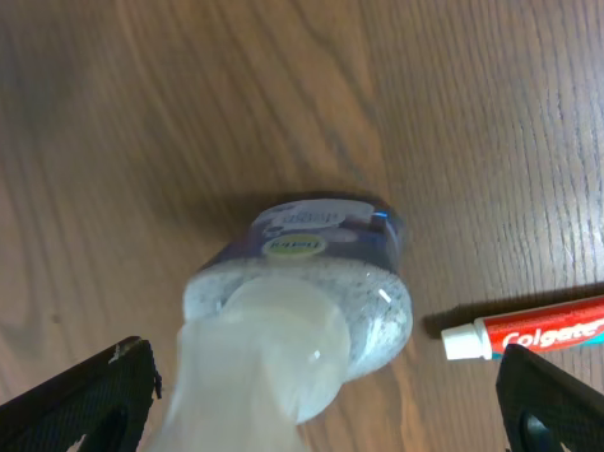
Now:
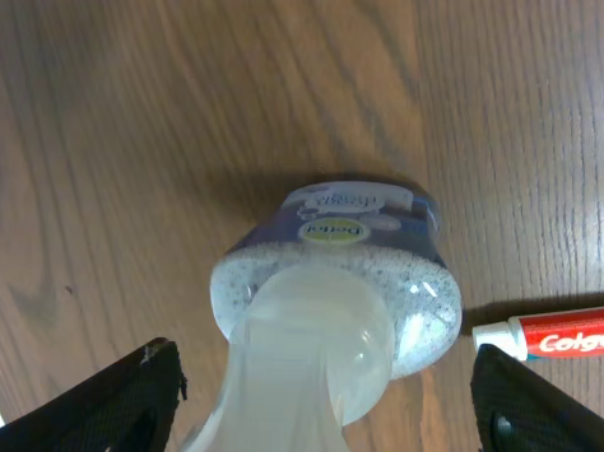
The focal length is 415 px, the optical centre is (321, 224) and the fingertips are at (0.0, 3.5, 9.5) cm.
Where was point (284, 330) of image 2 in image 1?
[244, 334]
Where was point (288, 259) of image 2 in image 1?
[251, 273]
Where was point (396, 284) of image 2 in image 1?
[350, 291]
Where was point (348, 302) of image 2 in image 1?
[305, 310]
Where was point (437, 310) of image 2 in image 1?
[389, 312]
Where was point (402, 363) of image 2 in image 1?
[359, 363]
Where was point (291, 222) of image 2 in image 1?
[257, 239]
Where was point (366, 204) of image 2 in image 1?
[327, 220]
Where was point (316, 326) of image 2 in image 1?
[273, 330]
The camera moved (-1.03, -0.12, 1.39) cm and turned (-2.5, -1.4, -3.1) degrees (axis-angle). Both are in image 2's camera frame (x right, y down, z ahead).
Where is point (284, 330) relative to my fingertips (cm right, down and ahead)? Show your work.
In image 1: (244, 334)
Lens distortion: small
Corrected for the turn = (244, 334) rotated by (2.5, 1.4, 3.1) degrees = (250, 310)
Disparity in x = 250 - 284 = -34 px
Pixels from centre = 250 - 321 = -71 px
Depth = (focal length * move right - pixels from centre * move ahead) / disparity = (415 * (-1.03) - (-71) * 1.39) / (-34) = (-427.45 - (-98.69)) / (-34) = -328.76 / (-34) = 9.7 cm
Right of the camera = (x - centre x) * depth / focal length = (284 - 321) * 9.7 / 415 = -0.9 cm
Down from the camera = (y - centre y) * depth / focal length = (330 - 224) * 9.7 / 415 = 2.5 cm
Offset = (right, down, depth) - fingertips = (-0.9, 2.5, 9.7) - (0.0, 3.5, 9.5) = (-0.9, -1.0, 0.2) cm
Is that point where the fingertips would close? maybe
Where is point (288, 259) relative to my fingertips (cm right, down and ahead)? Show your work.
In image 1: (251, 273)
Lens distortion: small
Corrected for the turn = (251, 273) rotated by (2.5, 1.4, 3.1) degrees = (260, 251)
Disparity in x = 260 - 288 = -28 px
Pixels from centre = 260 - 321 = -61 px
Depth = (focal length * move right - pixels from centre * move ahead) / disparity = (415 * (-1.03) - (-61) * 1.39) / (-28) = (-427.45 - (-84.79)) / (-28) = -342.66 / (-28) = 12.2 cm
Right of the camera = (x - centre x) * depth / focal length = (288 - 321) * 12.2 / 415 = -1.0 cm
Down from the camera = (y - centre y) * depth / focal length = (259 - 224) * 12.2 / 415 = 1.0 cm
Offset = (right, down, depth) - fingertips = (-1.0, 1.0, 12.2) - (0.0, 3.5, 9.5) = (-1.0, -2.5, 2.7) cm
Is that point where the fingertips would close? no
